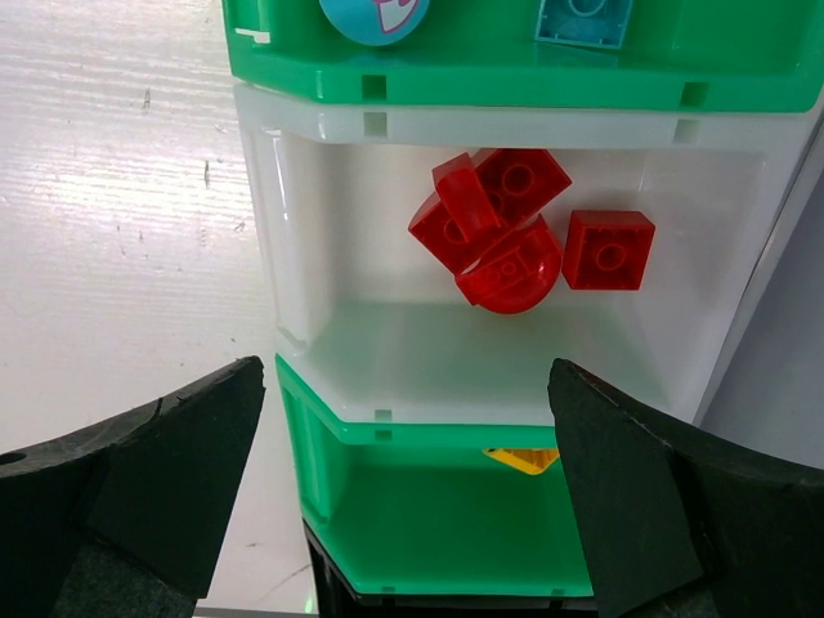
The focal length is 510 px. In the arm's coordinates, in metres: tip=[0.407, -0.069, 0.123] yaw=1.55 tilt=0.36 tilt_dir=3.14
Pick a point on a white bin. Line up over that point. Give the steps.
White bin: at (386, 125)
Spot straight below the gripper: (414, 233)
Error right in the image ≈ -0.005 m
Error up in the image ≈ 0.063 m
Image right, in the arm's axes = (cos(yaw), sin(yaw)) = (cos(1.55), sin(1.55)) = (0.021, 1.000)
Image up, in the arm's axes = (-sin(yaw), cos(yaw)) = (-1.000, 0.021)
Move = error right × image right + error up × image up = -0.005 × (0.021, 1.000) + 0.063 × (-1.000, 0.021) = (-0.063, -0.004) m
New position = tip + move = (0.407, -0.069) + (-0.063, -0.004) = (0.344, -0.073) m
Length of the move = √((-0.063)² + (-0.004)²) = 0.063 m
Lined up to begin with (within 0.02 m)? 0.063 ≥ 0.02, so no
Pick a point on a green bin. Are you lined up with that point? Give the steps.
Green bin: at (438, 515)
Spot straight below the gripper: (414, 233)
Error right in the image ≈ 0.013 m
Error up in the image ≈ -0.162 m
Image right, in the arm's axes = (cos(yaw), sin(yaw)) = (cos(1.55), sin(1.55)) = (0.021, 1.000)
Image up, in the arm's axes = (-sin(yaw), cos(yaw)) = (-1.000, 0.021)
Move = error right × image right + error up × image up = 0.013 × (0.021, 1.000) + (-0.162) × (-1.000, 0.021) = (0.162, 0.010) m
New position = tip + move = (0.407, -0.069) + (0.162, 0.010) = (0.569, -0.059) m
Length of the move = √(0.162² + 0.010²) = 0.162 m
Lined up (within 0.02 m)? 0.162 ≥ 0.02, so no
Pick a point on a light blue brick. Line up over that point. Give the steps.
Light blue brick: at (586, 19)
Spot straight below the gripper: (414, 233)
Error right in the image ≈ 0.062 m
Error up in the image ≈ 0.090 m
Image right, in the arm's axes = (cos(yaw), sin(yaw)) = (cos(1.55), sin(1.55)) = (0.021, 1.000)
Image up, in the arm's axes = (-sin(yaw), cos(yaw)) = (-1.000, 0.021)
Move = error right × image right + error up × image up = 0.062 × (0.021, 1.000) + 0.090 × (-1.000, 0.021) = (-0.089, 0.064) m
New position = tip + move = (0.407, -0.069) + (-0.089, 0.064) = (0.318, -0.005) m
Length of the move = √((-0.089)² + 0.064²) = 0.110 m
Lined up to begin with (within 0.02 m)? 0.110 ≥ 0.02, so no
